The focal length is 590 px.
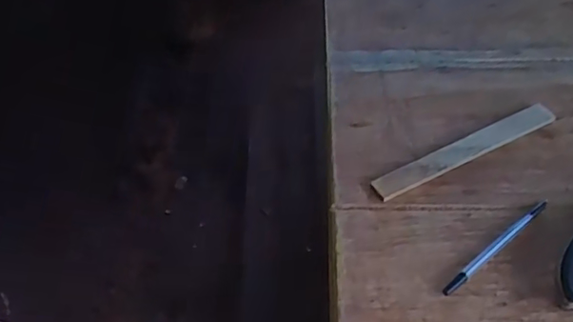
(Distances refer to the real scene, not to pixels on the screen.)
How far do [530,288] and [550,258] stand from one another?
3.5 cm

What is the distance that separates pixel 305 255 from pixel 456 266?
104.8 cm

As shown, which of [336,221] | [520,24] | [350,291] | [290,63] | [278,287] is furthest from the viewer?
[290,63]

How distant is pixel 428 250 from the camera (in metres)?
0.509

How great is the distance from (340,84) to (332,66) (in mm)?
30

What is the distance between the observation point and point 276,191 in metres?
1.628

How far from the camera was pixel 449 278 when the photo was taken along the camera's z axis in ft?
1.589

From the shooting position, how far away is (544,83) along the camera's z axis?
647mm

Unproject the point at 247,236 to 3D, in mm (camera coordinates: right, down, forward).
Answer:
(-104, 205, 1596)

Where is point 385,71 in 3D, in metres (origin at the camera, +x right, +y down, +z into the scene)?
(0.114, -0.102, 0.676)

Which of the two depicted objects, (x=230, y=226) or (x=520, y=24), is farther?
(x=230, y=226)

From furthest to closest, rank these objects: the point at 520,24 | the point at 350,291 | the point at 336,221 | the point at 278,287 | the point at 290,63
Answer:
the point at 290,63 > the point at 278,287 > the point at 520,24 > the point at 336,221 > the point at 350,291

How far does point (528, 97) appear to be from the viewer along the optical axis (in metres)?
0.629

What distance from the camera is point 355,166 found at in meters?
0.573

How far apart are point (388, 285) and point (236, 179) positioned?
1201 mm

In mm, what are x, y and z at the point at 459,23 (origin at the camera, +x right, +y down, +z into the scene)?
(216, -172, 735)

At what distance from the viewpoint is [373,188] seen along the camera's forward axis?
55.2cm

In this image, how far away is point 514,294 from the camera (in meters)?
0.477

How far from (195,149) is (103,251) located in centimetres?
37.8

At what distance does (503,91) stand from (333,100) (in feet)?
0.596

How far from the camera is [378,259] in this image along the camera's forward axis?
0.503 m

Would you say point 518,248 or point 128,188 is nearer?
point 518,248

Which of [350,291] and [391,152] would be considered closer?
[350,291]
